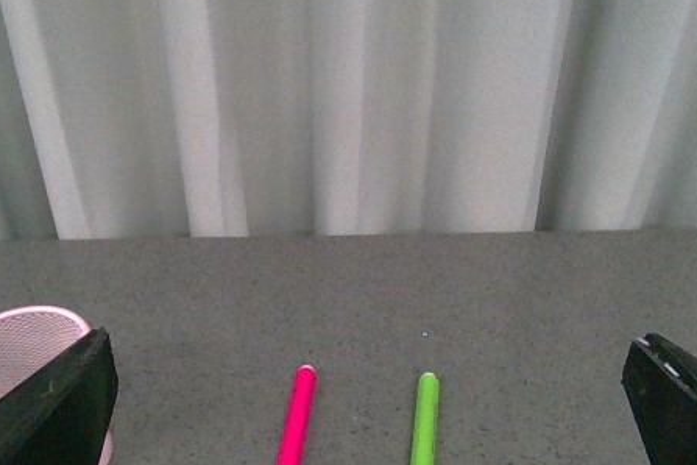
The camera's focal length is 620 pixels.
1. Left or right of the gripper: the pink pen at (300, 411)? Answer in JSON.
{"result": "left"}
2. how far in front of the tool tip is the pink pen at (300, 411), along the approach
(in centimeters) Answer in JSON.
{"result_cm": 24.0}
